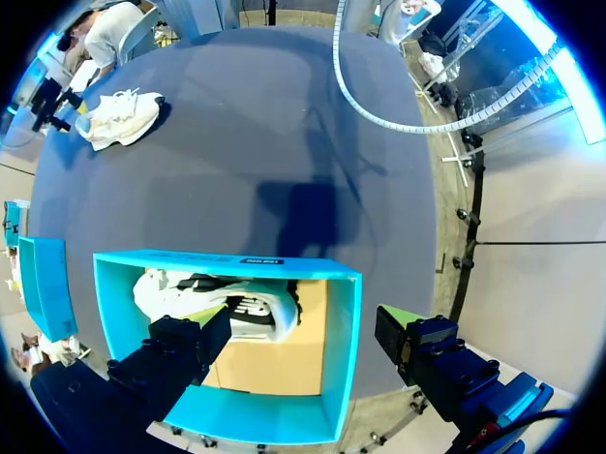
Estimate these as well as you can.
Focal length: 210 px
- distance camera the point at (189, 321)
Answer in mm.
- 72 millimetres
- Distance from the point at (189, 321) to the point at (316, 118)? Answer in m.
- 0.392 metres
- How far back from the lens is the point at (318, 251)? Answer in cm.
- 34.6 centimetres
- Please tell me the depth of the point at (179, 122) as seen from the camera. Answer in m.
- 0.338 metres
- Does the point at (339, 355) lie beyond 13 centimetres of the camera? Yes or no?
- Yes
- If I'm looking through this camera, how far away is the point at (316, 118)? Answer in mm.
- 361 millimetres
